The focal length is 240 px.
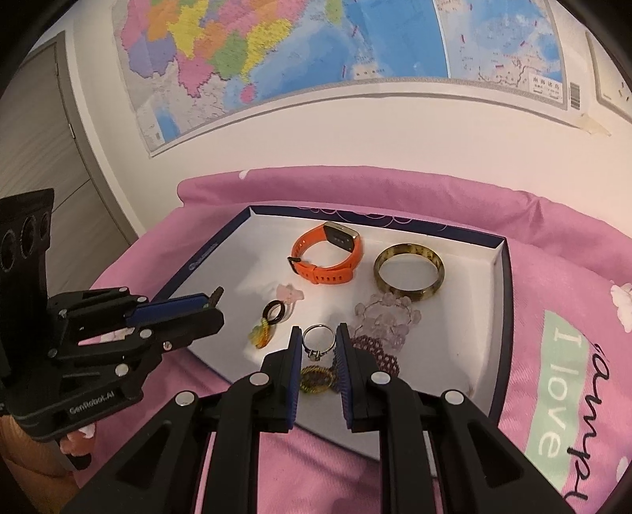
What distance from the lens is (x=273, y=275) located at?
0.768 ft

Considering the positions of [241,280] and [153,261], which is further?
[153,261]

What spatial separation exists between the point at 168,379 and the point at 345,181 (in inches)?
11.71

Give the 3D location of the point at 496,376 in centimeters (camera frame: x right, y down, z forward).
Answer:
(10.6, 6.2, 10.6)

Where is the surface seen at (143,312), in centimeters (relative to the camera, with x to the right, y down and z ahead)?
(-10.8, 2.4, 12.1)

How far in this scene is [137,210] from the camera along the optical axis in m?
1.014

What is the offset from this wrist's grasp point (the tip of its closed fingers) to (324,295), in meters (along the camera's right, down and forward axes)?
(0.005, -0.018, 0.074)

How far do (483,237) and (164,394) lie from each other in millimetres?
310

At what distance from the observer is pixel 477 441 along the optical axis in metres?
0.047

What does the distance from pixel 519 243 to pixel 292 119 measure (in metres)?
0.315

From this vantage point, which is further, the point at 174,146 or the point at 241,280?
the point at 174,146

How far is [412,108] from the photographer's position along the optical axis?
20.1 centimetres

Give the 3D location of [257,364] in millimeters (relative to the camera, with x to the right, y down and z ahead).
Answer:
(-45, 68, 170)

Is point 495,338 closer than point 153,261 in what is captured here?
Yes

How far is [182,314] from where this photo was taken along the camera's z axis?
120 millimetres

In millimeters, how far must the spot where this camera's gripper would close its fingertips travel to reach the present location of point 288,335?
61

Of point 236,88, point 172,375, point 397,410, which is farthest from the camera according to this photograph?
point 236,88

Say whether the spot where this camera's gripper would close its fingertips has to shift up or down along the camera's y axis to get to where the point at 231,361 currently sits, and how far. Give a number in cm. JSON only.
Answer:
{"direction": "down", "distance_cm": 3.4}

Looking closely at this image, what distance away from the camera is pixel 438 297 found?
0.173m

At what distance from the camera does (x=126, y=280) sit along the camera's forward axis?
316 mm

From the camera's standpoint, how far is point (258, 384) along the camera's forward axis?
7.5cm

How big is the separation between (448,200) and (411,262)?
0.313 feet

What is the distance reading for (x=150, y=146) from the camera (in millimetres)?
520

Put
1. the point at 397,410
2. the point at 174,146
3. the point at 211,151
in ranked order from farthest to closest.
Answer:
the point at 174,146 → the point at 211,151 → the point at 397,410

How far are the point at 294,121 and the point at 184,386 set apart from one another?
1.110ft

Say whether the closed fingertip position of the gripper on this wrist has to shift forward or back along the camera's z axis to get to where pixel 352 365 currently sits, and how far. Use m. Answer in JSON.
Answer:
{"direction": "back", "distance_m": 0.041}

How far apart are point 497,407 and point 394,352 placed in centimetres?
7.8
